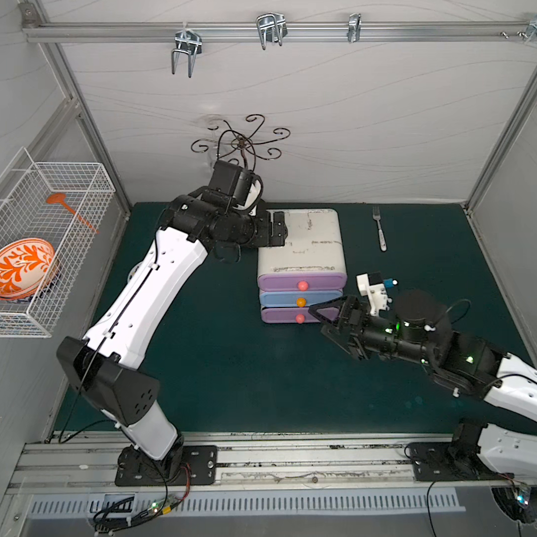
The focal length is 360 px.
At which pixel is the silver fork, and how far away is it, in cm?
(375, 210), 121.8 cm
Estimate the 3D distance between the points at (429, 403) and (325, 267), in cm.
40.0
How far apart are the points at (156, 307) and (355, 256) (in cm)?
50.7
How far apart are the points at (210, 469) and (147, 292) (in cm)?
48.6
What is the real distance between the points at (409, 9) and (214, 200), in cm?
64.0
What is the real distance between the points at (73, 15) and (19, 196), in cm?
43.0
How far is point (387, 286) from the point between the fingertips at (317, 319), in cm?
14.2
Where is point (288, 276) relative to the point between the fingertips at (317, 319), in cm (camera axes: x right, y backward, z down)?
-5.3, -12.2, -6.6
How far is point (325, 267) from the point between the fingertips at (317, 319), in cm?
15.3
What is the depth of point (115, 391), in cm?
40.9
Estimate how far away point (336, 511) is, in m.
0.707
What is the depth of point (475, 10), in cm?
81.9
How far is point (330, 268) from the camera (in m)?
0.797
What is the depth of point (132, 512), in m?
0.694
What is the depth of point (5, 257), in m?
0.633
